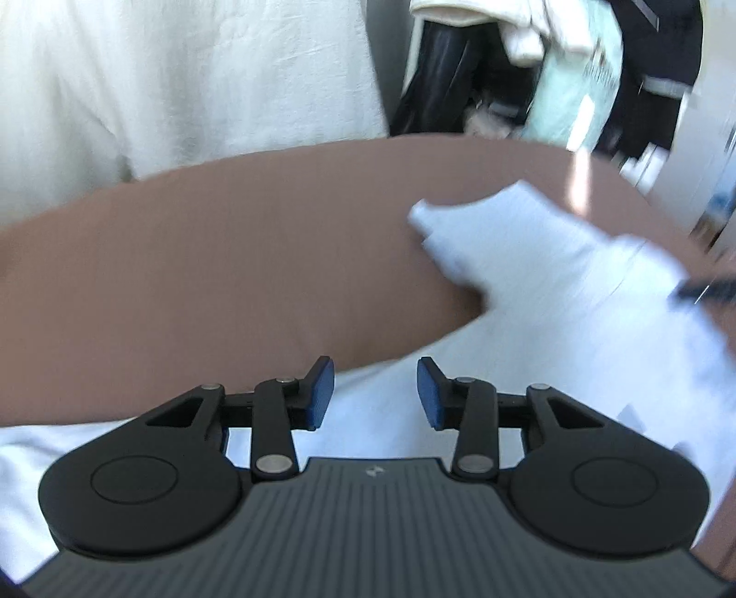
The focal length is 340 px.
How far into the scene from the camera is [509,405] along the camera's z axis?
93 millimetres

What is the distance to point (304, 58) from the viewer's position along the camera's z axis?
1.545 ft

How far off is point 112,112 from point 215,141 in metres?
0.195

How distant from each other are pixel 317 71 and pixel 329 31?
82 mm

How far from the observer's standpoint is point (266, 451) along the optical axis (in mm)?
67

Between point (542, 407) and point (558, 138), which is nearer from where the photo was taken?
point (542, 407)

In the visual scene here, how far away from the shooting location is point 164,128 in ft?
1.335

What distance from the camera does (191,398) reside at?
0.284 feet

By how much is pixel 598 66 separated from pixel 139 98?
1.121 metres

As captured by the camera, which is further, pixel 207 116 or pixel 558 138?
pixel 558 138

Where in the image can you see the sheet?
(544, 307)

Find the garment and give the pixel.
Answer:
[529,276]

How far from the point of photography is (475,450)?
68 millimetres

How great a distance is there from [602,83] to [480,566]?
117.5 centimetres

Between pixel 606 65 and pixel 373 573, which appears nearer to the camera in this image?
pixel 373 573

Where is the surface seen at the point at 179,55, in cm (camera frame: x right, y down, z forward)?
(-29.8, -37.3, 35.9)

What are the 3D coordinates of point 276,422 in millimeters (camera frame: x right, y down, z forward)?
(-24, 31, 79)

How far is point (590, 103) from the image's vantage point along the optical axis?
739 millimetres

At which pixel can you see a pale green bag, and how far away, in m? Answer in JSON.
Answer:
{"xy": [575, 78], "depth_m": 0.673}

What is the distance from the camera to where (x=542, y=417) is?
0.254ft
